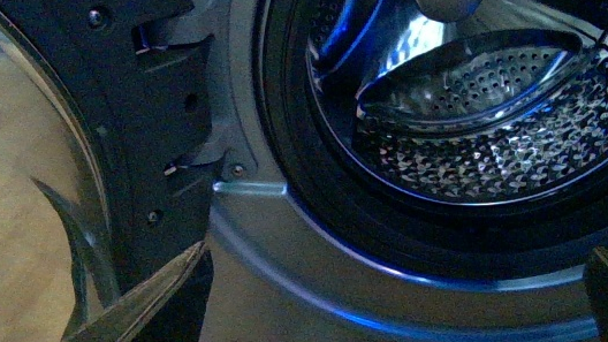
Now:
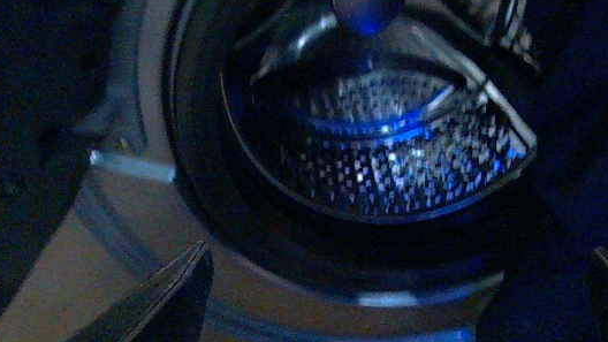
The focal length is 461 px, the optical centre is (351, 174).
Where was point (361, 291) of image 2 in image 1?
[496, 278]
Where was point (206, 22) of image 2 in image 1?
[282, 42]
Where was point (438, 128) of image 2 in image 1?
[558, 98]
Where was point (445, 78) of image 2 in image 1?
[555, 44]
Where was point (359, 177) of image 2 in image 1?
[481, 167]
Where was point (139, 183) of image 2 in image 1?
[260, 203]
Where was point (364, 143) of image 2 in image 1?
[480, 131]
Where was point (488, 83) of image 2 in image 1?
[606, 36]
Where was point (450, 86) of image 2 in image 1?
[564, 51]
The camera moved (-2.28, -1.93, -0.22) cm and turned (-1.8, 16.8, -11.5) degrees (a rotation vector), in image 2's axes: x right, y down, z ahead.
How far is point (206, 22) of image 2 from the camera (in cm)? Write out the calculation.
In image 1: (282, 42)
Lens distortion: small
Corrected for the turn = (282, 42) rotated by (1.8, -16.8, 11.5) degrees = (166, -12)
Shift in x = 166 - 206 = -40 px
Pixels from centre = 166 - 351 = -185 px
Depth = (focal length * move right - pixels from centre * move ahead) / shift = (461 * (-2.28) - (-185) * (-0.22)) / (-40) = (-1051.08 - 40.7) / (-40) = -1091.78 / (-40) = 27.3 cm
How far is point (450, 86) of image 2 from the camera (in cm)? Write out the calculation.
In image 1: (564, 51)
Lens distortion: small
Corrected for the turn = (564, 51) rotated by (1.8, -16.8, 11.5) degrees = (437, 76)
Shift in x = 437 - 450 = -13 px
Pixels from centre = 437 - 351 = 86 px
Depth = (focal length * move right - pixels from centre * move ahead) / shift = (461 * (-2.28) - 86 * (-0.22)) / (-13) = (-1051.08 - (-18.92)) / (-13) = -1032.16 / (-13) = 79.4 cm
